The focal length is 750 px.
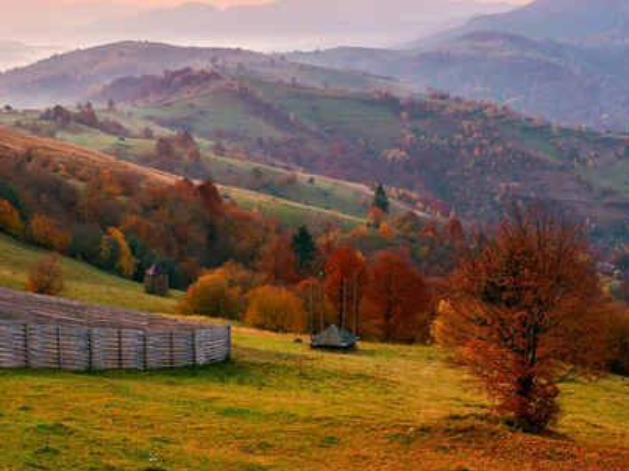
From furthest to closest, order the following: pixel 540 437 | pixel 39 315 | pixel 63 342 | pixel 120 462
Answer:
pixel 39 315, pixel 63 342, pixel 540 437, pixel 120 462

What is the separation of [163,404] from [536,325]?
13135 millimetres

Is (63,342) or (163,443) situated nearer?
(163,443)

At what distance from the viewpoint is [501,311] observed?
26170mm

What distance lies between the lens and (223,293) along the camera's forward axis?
71710mm

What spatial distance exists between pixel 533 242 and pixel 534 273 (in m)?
1.83

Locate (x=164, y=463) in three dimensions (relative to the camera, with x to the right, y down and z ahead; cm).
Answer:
(-355, 542, 1771)

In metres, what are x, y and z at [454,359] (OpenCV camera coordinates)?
(5.12, 4.53, 27.61)

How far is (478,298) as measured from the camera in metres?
27.2

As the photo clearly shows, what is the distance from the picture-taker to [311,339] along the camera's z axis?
54.6 m

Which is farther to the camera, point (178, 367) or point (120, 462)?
point (178, 367)

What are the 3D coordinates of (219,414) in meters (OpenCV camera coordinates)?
(-3.18, 5.97, 25.02)

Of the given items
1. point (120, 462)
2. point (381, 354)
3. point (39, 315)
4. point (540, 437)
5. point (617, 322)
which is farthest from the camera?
point (617, 322)

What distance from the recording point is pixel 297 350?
49.8 m

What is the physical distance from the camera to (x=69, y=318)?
122 ft

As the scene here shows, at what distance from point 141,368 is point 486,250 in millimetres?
16204

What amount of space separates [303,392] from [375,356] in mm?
19145

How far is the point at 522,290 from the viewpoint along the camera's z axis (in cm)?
2630

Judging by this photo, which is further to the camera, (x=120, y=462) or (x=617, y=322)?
(x=617, y=322)

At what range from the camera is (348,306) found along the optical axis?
79.4 meters

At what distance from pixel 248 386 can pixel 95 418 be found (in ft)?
40.2

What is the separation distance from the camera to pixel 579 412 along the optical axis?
3790 cm

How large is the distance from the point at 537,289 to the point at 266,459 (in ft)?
38.4
